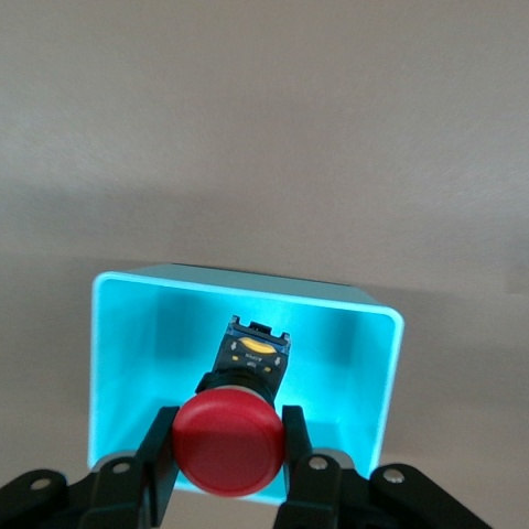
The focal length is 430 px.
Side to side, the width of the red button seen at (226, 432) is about 1.4 inches.
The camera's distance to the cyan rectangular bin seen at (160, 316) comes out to 10.7 inches.
